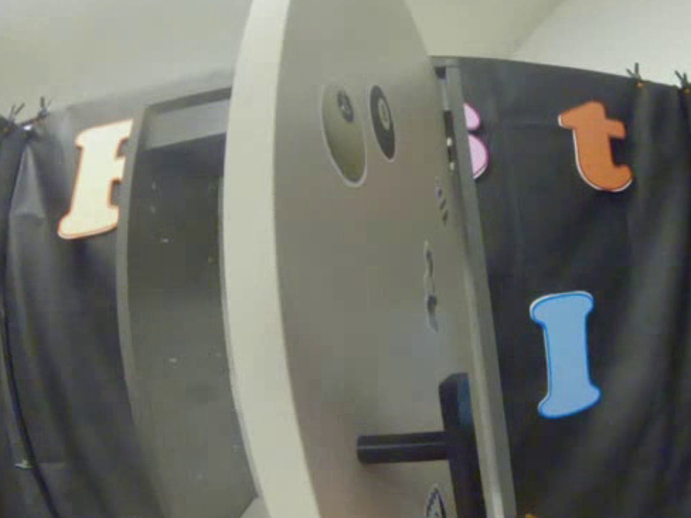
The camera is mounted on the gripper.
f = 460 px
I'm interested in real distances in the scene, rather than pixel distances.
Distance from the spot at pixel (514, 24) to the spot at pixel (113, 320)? 2694 millimeters.
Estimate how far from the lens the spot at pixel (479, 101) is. 1043 millimeters.
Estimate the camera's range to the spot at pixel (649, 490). 861 millimeters.
